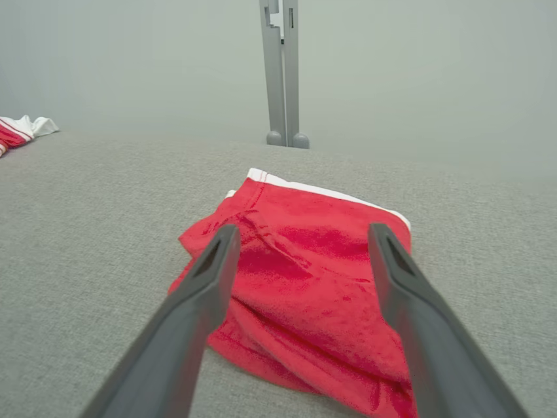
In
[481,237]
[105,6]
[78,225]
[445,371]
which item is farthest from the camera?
[105,6]

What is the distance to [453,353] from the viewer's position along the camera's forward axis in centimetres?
6.2

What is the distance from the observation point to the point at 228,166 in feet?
1.333

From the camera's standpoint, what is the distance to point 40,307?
9.96 inches

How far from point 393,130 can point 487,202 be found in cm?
41.7

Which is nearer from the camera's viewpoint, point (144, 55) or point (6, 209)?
point (6, 209)

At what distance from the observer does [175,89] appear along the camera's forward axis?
0.812 metres

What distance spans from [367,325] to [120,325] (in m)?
0.173

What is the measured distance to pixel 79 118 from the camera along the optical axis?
96.5 centimetres

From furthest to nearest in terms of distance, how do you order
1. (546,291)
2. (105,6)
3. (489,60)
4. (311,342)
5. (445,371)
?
(105,6)
(489,60)
(546,291)
(311,342)
(445,371)

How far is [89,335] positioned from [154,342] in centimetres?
20.6

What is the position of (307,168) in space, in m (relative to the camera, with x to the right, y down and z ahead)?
(0.036, -0.051, 0.401)

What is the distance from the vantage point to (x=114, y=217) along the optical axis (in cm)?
33.0

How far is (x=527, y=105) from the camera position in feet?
1.960

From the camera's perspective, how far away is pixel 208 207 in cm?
33.2

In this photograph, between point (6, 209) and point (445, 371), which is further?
point (6, 209)

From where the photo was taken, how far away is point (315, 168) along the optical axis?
0.401m

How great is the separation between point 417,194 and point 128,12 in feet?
2.476

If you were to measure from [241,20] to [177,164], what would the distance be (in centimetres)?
42.7

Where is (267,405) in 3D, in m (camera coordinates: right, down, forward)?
(-0.006, 0.115, 0.190)

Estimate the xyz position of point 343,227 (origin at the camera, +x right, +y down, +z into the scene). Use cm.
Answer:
(4.8, 1.3, 23.7)

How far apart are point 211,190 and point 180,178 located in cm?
5.1

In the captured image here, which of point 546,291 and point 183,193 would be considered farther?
point 183,193
